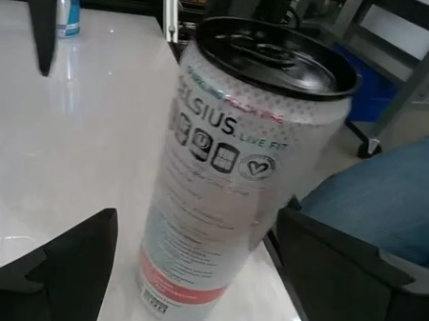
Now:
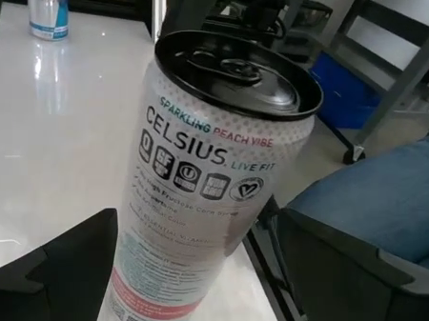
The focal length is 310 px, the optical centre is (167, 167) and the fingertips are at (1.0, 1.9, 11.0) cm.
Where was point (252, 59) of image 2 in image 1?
[284, 44]
